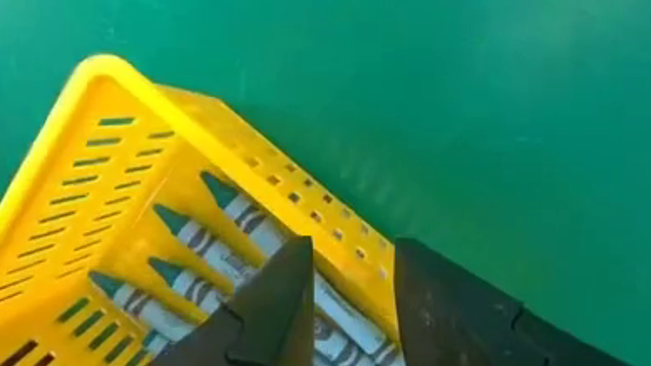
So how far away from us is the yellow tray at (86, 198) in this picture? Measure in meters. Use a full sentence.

The range from the camera to the yellow tray at (86, 198) is 0.155 metres.

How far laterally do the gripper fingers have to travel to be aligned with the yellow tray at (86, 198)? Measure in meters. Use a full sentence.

The lateral move that lines the hand up with the yellow tray at (86, 198) is 0.073 metres left.

